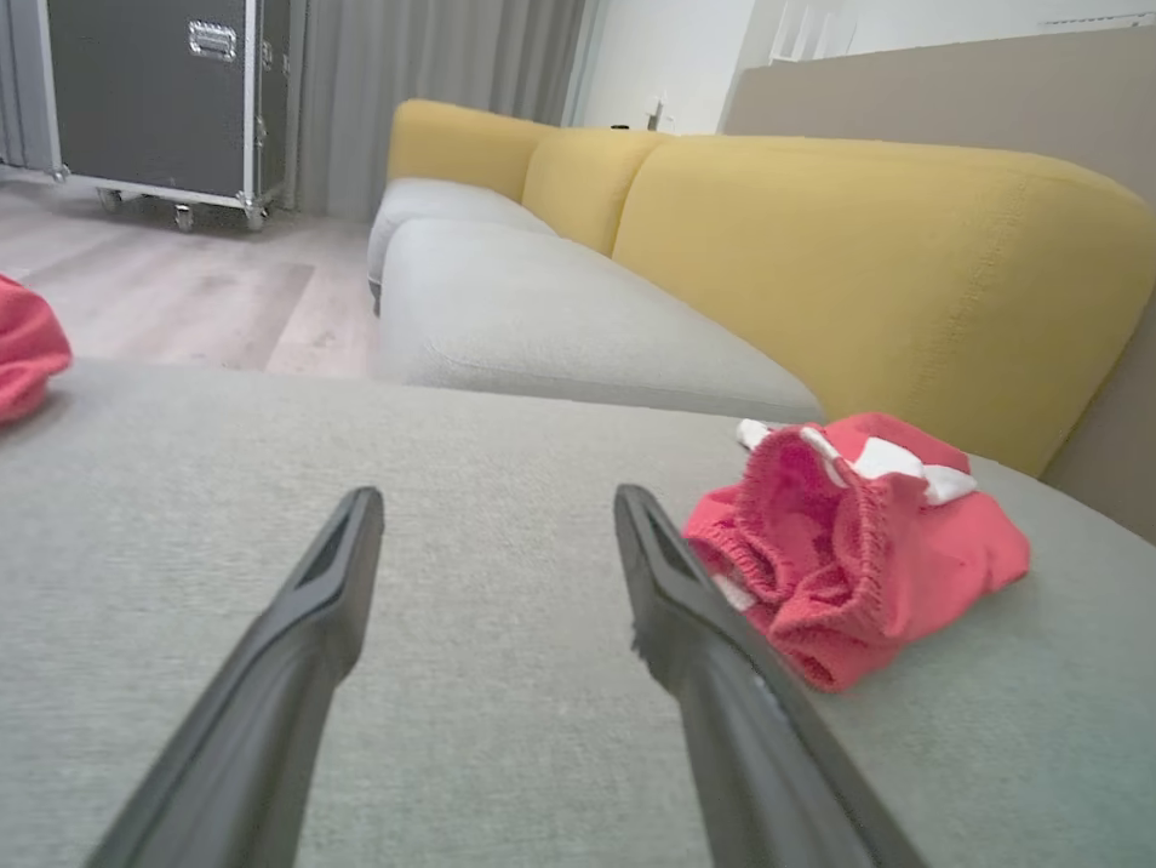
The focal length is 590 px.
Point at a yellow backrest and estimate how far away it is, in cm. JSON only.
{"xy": [933, 272], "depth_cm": 70.4}
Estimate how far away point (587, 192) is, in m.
1.890
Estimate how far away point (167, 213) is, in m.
2.637
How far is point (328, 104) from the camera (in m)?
3.180
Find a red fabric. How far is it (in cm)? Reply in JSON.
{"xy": [863, 566], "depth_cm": 21.4}
